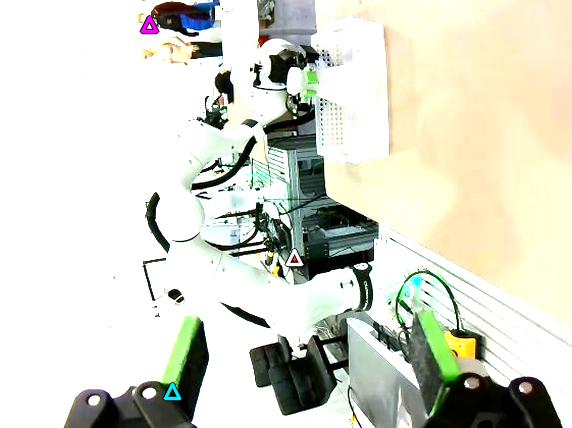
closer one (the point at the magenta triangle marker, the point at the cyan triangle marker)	the point at the cyan triangle marker
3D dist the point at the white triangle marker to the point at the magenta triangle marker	9.5 ft
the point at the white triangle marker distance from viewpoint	6.7 ft
